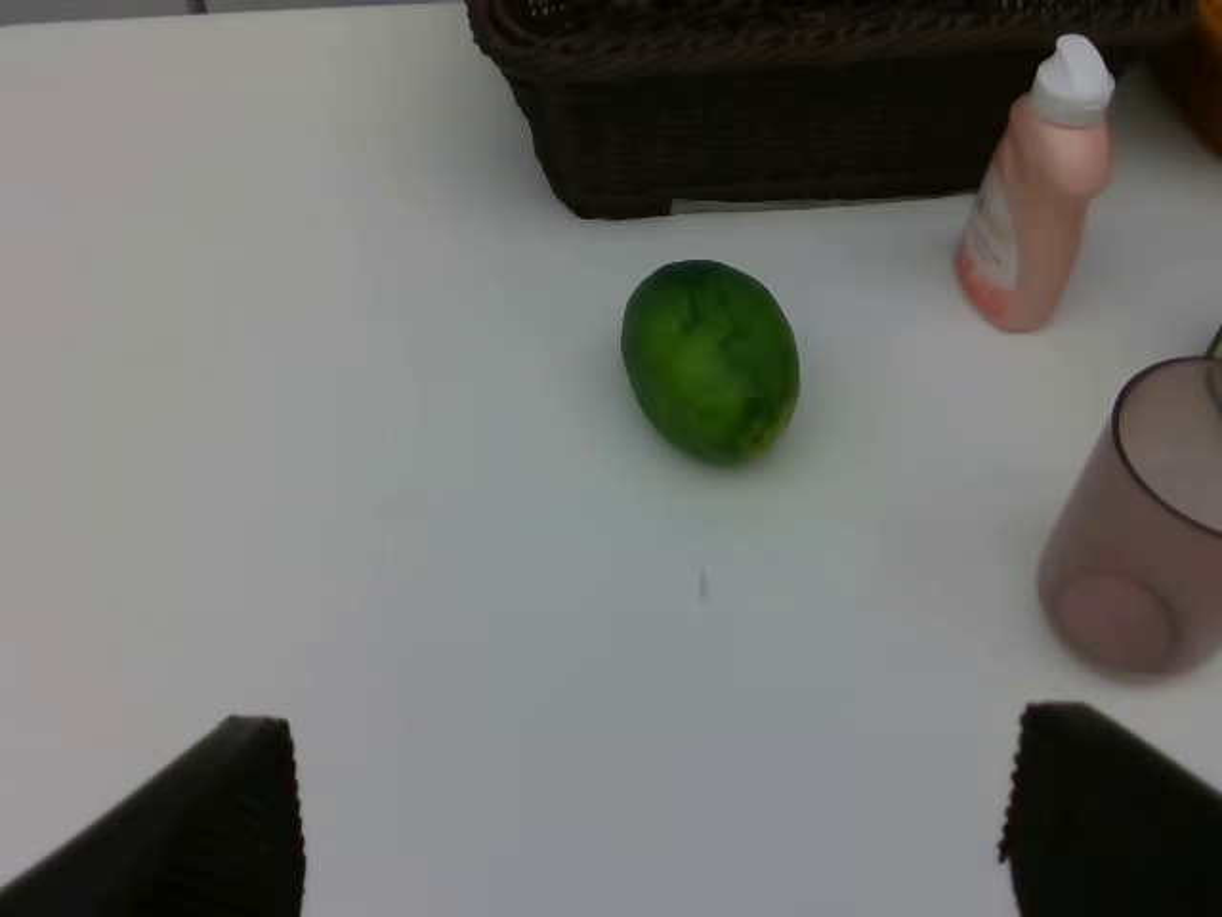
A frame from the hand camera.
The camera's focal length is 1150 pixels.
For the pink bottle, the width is 4.1 centimetres.
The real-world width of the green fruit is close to 6.4 centimetres.
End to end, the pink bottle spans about 11.7 centimetres.
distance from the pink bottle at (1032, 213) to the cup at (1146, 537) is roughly 16.0 centimetres
